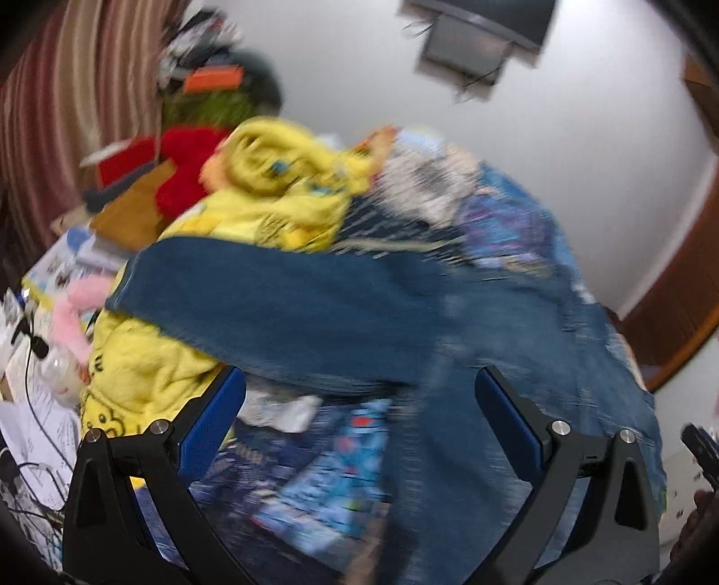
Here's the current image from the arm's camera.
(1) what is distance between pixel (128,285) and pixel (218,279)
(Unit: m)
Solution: 0.120
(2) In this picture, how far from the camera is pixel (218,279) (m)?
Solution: 0.264
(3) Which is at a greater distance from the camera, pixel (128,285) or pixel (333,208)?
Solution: pixel (333,208)
